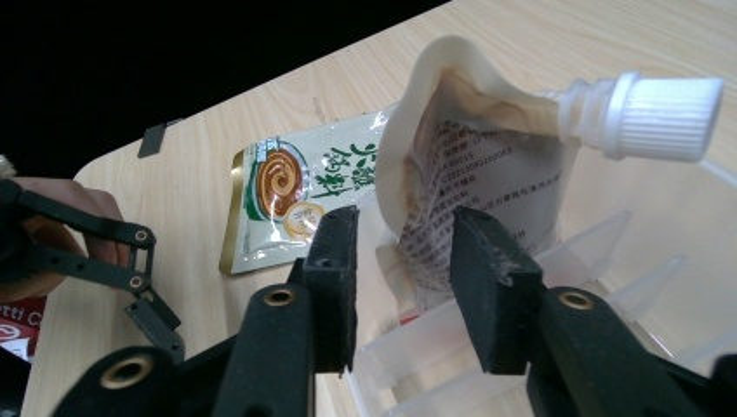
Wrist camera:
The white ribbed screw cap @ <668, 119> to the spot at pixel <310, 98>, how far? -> The distance separating the white ribbed screw cap @ <668, 119> and the spot at pixel <310, 98> is roughly 31.8 cm.
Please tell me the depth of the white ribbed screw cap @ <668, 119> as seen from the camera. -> Seen from the camera, the white ribbed screw cap @ <668, 119> lies at a depth of 8.4 cm.
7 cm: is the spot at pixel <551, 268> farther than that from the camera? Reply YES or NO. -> YES.
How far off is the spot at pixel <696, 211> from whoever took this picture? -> The estimated depth of the spot at pixel <696, 211> from the camera is 13.3 cm.
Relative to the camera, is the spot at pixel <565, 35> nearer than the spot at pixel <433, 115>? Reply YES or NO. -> NO.
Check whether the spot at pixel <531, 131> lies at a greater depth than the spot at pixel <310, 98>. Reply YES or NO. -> NO.
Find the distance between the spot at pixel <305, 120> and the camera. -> The distance between the lens and the spot at pixel <305, 120> is 34.5 cm.
